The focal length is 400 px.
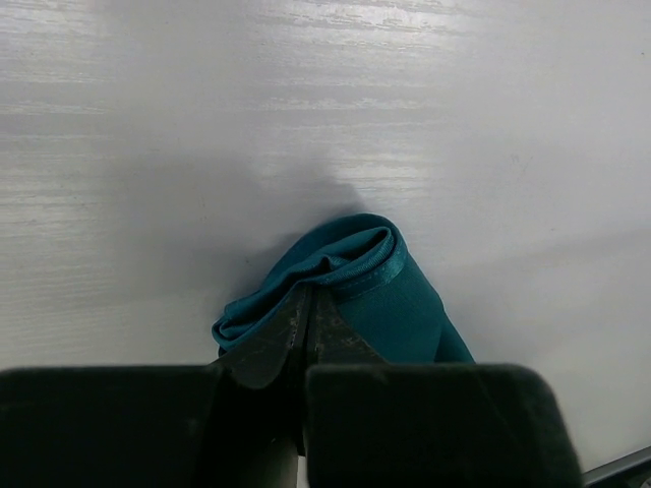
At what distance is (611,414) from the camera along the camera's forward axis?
391mm

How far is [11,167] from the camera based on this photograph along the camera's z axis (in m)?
0.11

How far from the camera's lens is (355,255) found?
151mm

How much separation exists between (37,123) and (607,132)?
0.22 metres

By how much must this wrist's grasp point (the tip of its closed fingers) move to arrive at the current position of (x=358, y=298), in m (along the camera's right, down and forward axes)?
(0.018, 0.003, 0.005)

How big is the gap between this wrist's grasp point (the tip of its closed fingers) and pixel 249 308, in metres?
0.03

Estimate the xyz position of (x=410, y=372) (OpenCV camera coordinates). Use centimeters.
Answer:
(0.7, 1.0, 3.3)

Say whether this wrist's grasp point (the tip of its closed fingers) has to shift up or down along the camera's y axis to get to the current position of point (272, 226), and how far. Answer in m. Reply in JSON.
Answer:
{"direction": "up", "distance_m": 0.025}

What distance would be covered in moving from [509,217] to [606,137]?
2.25 inches

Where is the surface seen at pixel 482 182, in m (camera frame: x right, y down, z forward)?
(0.066, -0.029, 0.170)

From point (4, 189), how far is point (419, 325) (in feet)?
0.50

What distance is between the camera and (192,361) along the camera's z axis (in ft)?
0.54

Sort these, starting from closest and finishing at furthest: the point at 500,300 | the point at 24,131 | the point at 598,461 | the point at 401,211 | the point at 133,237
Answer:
the point at 24,131, the point at 133,237, the point at 401,211, the point at 500,300, the point at 598,461

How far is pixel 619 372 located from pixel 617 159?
0.779 feet

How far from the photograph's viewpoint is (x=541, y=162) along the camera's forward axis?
0.18 m

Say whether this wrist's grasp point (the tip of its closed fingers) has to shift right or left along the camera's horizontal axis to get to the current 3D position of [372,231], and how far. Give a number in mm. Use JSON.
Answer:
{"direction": "right", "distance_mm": 23}

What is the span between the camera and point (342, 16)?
0.383 feet

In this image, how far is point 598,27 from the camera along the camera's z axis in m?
0.15

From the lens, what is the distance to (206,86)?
0.374 feet

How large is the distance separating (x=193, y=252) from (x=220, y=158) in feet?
0.12

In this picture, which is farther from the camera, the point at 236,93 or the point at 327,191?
the point at 327,191

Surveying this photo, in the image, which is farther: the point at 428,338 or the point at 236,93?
the point at 428,338

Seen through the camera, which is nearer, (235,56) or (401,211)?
(235,56)

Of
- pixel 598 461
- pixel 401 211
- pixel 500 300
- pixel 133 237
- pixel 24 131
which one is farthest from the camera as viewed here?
pixel 598 461

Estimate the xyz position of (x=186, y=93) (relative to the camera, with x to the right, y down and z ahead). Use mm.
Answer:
(-40, -45, 113)

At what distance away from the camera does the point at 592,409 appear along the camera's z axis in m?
0.36

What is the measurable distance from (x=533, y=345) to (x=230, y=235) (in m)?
0.22
